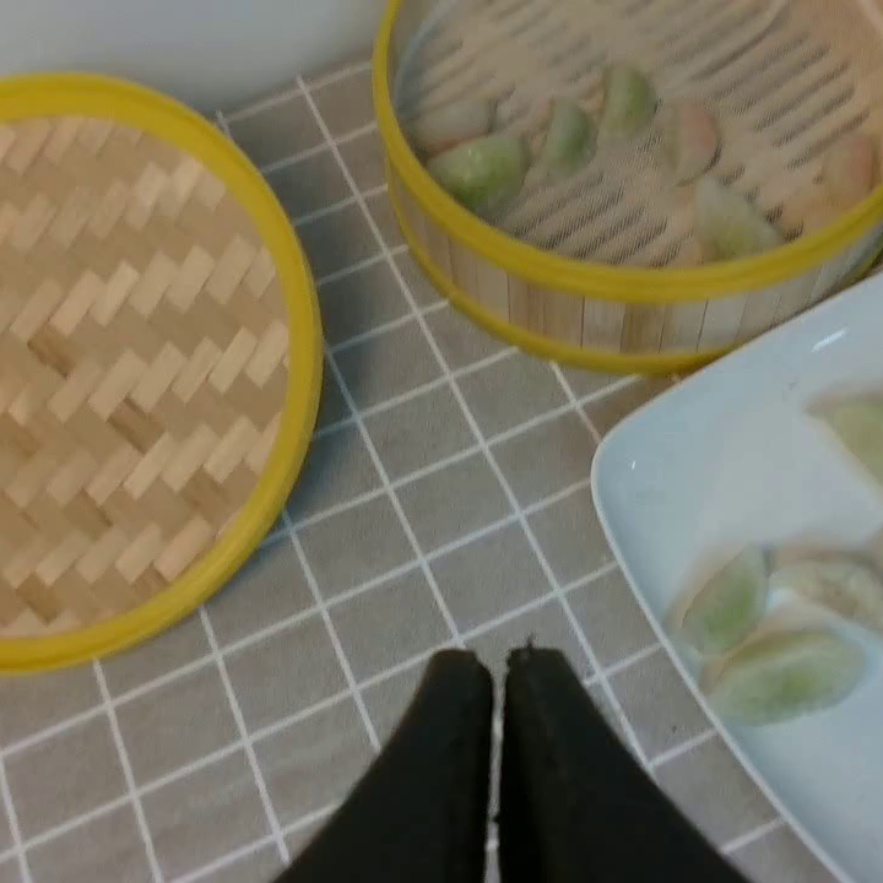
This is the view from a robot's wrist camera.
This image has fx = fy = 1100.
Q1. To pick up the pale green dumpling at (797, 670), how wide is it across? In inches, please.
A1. 1.3

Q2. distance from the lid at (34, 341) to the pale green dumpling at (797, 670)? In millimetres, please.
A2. 362

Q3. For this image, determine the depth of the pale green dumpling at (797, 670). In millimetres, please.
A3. 425

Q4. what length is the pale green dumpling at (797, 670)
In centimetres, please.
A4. 6.3

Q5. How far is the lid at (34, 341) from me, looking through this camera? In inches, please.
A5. 20.1

